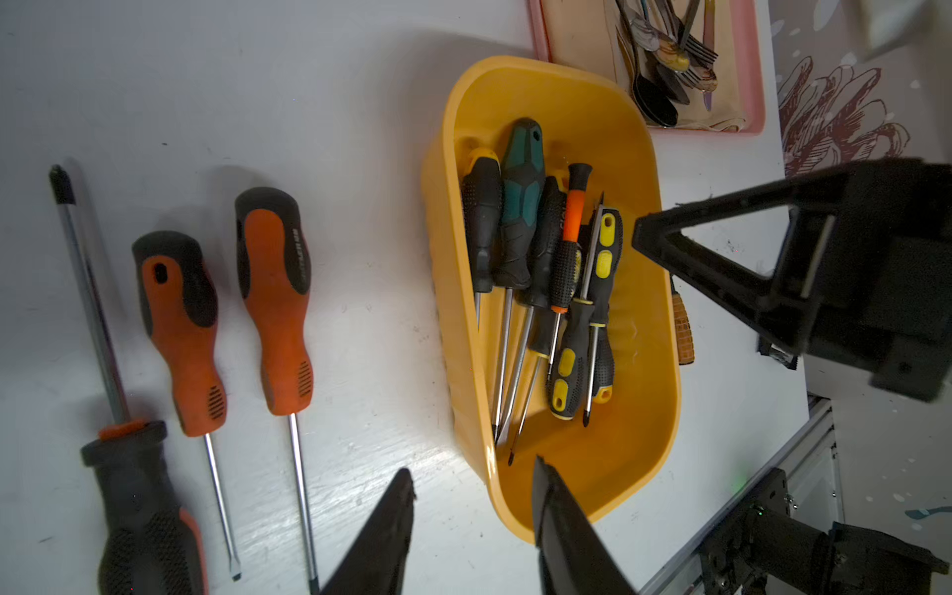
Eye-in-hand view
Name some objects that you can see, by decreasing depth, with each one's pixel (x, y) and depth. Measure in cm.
pink tray: [749, 26], 42.4 cm
metal spoon: [704, 79], 35.1 cm
metal spoon: [668, 53], 32.5 cm
metal spoon: [672, 84], 32.5 cm
metal spoon: [645, 35], 31.3 cm
orange black screwdriver: [566, 270], 22.7 cm
yellow plastic bin: [581, 115], 22.3 cm
yellow black screwdriver: [481, 183], 20.5 cm
orange black screwdriver: [274, 267], 14.8 cm
orange black screwdriver: [178, 299], 13.6 cm
orange black screwdriver: [153, 545], 13.1 cm

